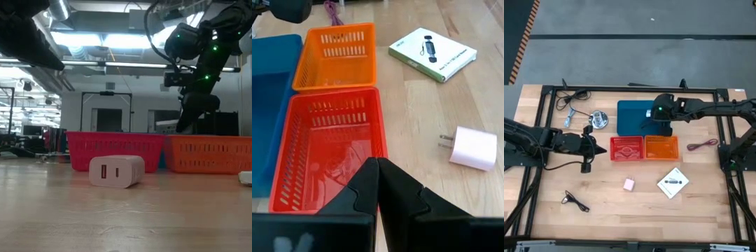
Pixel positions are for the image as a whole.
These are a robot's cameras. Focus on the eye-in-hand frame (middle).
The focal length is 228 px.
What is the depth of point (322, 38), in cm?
39.3
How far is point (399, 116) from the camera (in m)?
0.318
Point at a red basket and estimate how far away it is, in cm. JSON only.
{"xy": [330, 146], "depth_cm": 30.0}
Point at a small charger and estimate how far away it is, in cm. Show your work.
Location: (473, 148)
Edges: (440, 140), (496, 154)
Size in the image = √((496 − 440)² + (154 − 140)²) = 58 px
Physical size ≈ 6.3 cm
Depth = focal length × physical size / size in the image = 228 × 6.3 / 58 = 24.8 cm
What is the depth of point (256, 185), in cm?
22.0
